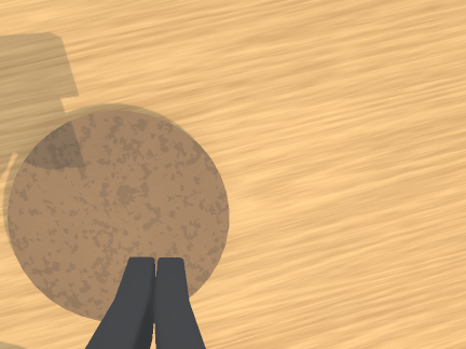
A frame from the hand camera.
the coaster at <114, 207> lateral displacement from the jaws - 24 millimeters to the left.
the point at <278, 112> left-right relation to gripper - Right.
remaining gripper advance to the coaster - 54 millimeters.
